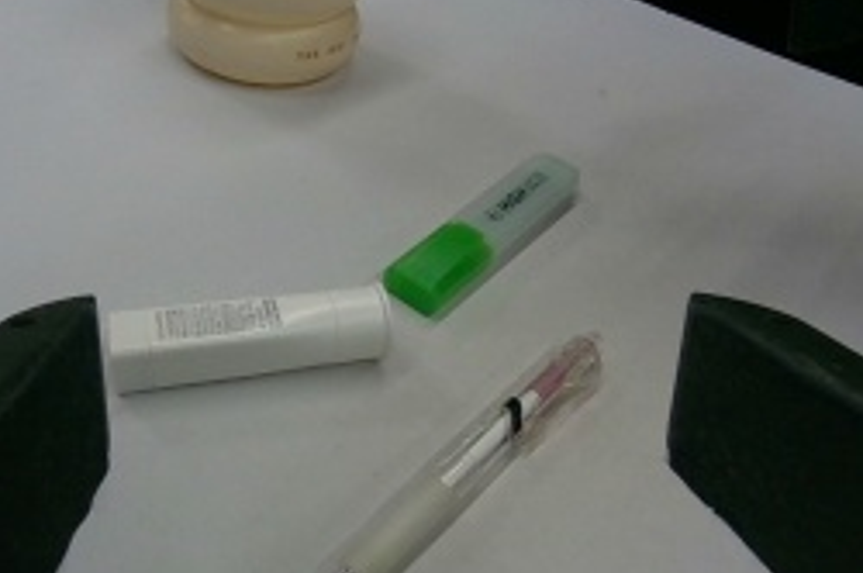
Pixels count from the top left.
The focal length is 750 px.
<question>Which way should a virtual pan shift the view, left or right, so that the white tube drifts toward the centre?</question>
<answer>left</answer>
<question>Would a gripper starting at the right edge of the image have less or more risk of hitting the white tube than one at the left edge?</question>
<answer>less</answer>
